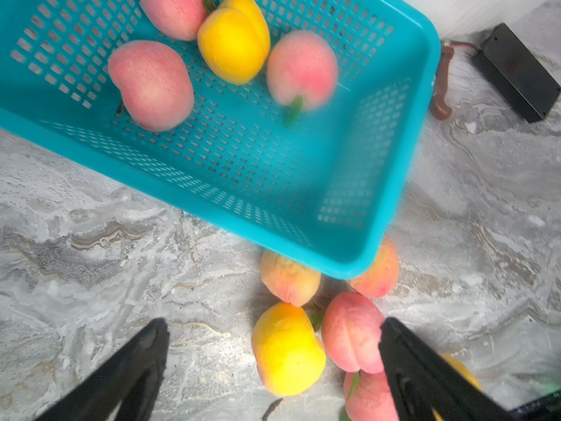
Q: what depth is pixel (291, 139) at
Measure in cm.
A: 30.8 cm
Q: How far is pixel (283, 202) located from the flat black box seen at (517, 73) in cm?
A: 41.1 cm
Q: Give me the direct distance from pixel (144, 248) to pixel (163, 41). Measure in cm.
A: 23.8 cm
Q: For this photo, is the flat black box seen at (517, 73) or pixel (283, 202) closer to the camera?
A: pixel (283, 202)
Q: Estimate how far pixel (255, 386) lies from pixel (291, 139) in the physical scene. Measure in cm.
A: 29.2 cm
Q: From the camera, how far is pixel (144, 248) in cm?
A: 27.4 cm
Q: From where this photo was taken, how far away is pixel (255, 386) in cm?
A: 29.5 cm
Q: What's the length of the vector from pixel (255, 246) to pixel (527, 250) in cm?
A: 42.8 cm
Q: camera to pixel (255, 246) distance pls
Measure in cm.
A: 29.9 cm
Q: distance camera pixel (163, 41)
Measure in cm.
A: 28.1 cm
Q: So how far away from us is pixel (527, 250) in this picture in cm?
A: 38.0 cm
